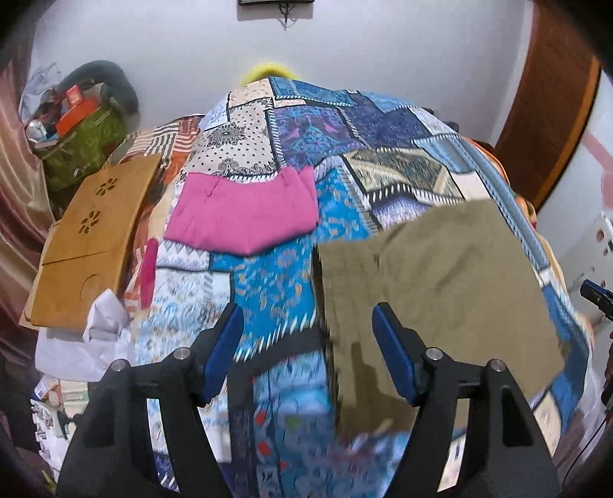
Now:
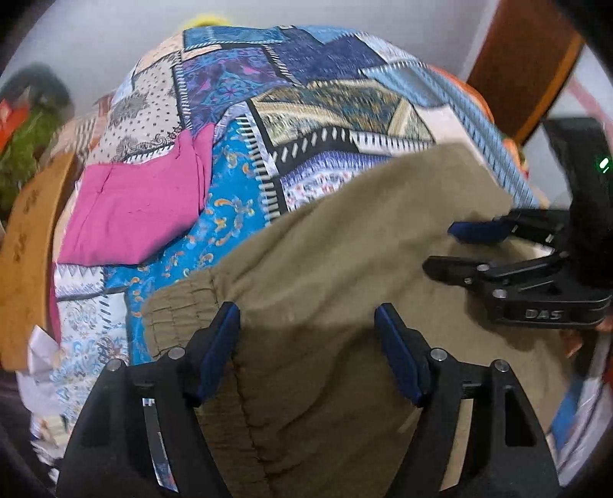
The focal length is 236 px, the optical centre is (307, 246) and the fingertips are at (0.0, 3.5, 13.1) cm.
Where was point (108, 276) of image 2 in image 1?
[213, 259]
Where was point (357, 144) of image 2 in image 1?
[416, 196]
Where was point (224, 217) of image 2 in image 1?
[336, 229]
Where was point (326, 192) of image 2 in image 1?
[403, 221]
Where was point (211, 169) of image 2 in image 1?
[317, 198]
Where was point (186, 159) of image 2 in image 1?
[298, 188]
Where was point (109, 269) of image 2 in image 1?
[215, 255]
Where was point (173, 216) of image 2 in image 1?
[290, 223]
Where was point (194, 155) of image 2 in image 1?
[304, 186]
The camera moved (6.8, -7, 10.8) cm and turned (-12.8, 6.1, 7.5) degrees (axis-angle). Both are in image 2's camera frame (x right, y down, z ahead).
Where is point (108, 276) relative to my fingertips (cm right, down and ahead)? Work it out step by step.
Match in image 1: (213, 259)
Lens distortion: too large to triangulate
Estimated depth: about 21.0 cm
Right of the camera: about -24.5 cm
Down from the camera: about 3.7 cm
Offset = (right, down, depth) - fingertips = (-24.5, 3.7, 21.0) - (0.0, 3.5, 13.1) = (-24.5, 0.2, 7.9) cm
Between the fingers? no
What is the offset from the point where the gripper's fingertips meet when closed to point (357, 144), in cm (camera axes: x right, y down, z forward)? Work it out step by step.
Match in image 1: (416, 196)
Lens distortion: too large to triangulate
Estimated depth: about 20.7 cm
Right of the camera: about 4.7 cm
Down from the camera: about -9.7 cm
Offset = (right, down, depth) - fingertips = (4.7, -9.7, 20.7) - (0.0, 3.5, 13.1) = (4.7, -13.2, 7.6) cm
Between the fingers? no
